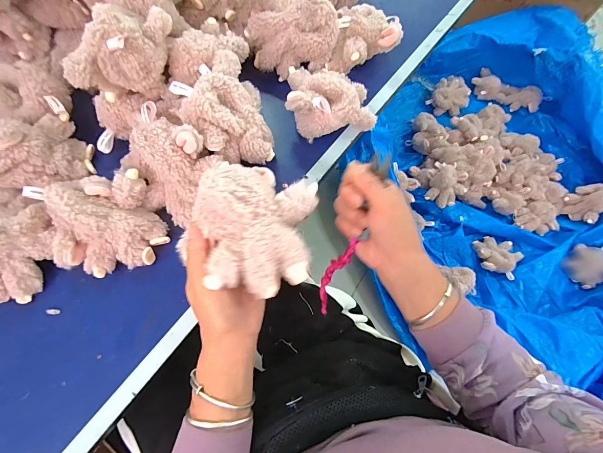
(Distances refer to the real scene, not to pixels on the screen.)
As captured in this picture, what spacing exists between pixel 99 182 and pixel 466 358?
0.446m

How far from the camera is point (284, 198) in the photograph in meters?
0.289

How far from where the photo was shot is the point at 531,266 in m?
0.874

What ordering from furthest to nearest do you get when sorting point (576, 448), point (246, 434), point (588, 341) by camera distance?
1. point (588, 341)
2. point (246, 434)
3. point (576, 448)

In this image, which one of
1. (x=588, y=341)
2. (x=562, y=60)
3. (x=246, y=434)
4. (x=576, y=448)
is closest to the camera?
(x=576, y=448)

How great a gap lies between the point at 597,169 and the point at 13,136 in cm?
146.6

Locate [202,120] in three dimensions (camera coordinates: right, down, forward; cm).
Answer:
(-11.6, -12.4, 35.6)

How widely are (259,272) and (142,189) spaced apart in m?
0.192

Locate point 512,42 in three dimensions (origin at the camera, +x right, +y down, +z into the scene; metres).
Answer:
(0.712, -0.622, 1.031)

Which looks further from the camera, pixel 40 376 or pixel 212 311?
pixel 40 376

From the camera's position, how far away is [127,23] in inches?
12.69

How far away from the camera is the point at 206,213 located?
11.06 inches

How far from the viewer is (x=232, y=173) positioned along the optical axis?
28.1cm

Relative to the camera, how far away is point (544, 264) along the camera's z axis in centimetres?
86.5

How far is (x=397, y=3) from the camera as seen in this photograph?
1.791 ft

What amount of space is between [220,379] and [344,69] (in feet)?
1.450

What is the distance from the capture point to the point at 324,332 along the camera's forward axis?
0.438 m

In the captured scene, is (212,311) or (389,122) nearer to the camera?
(212,311)

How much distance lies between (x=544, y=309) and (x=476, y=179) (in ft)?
1.382

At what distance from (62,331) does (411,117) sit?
46.05 inches

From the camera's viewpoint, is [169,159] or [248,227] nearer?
[248,227]

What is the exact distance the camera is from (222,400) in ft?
0.926

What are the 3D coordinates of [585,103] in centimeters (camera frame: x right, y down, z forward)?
(88.1, -38.2, 94.6)
